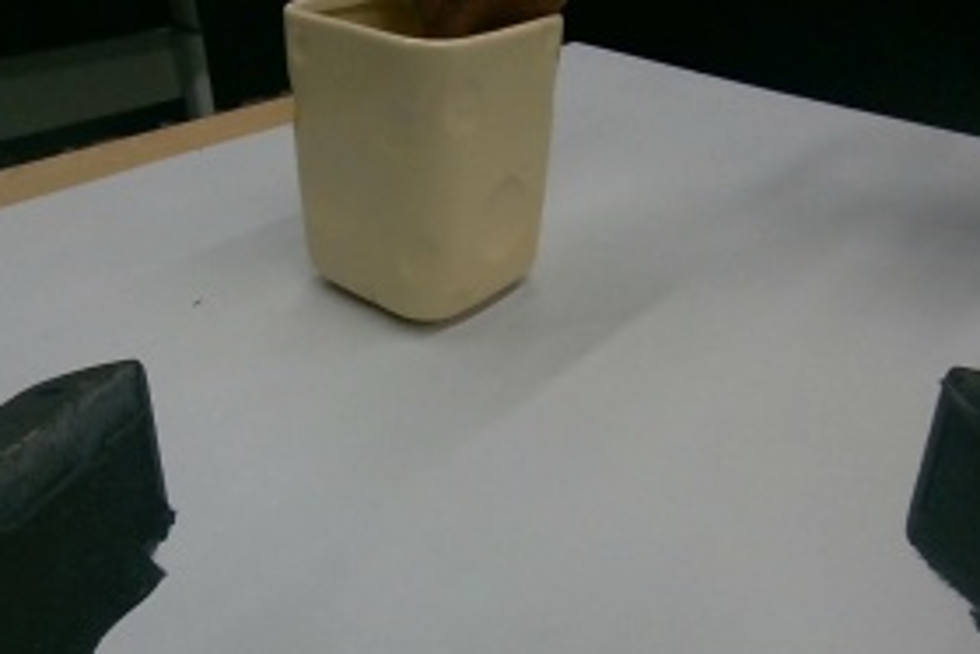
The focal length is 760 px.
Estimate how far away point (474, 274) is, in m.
0.304
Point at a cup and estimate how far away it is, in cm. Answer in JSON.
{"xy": [425, 124], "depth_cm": 25.4}
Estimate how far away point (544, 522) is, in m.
0.231
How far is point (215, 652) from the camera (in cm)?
19.1
